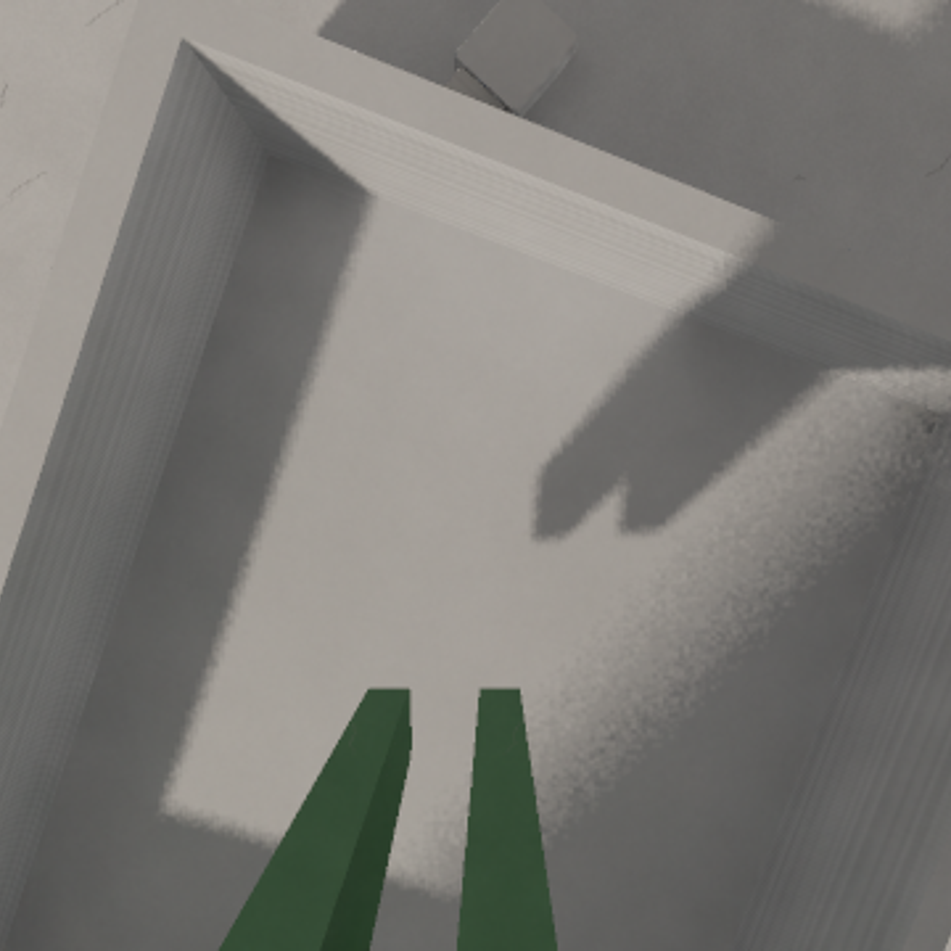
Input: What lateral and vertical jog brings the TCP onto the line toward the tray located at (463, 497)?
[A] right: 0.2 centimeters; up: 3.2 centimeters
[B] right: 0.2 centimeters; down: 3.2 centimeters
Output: A
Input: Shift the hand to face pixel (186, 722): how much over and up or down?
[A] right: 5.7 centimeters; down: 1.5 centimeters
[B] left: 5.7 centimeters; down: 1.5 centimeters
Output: B
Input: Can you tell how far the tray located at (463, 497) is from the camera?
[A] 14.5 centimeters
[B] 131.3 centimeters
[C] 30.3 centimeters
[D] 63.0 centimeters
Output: A
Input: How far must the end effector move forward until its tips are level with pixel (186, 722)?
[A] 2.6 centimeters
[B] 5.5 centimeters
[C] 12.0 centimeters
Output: A
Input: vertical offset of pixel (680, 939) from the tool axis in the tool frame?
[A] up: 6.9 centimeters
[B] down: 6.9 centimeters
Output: B
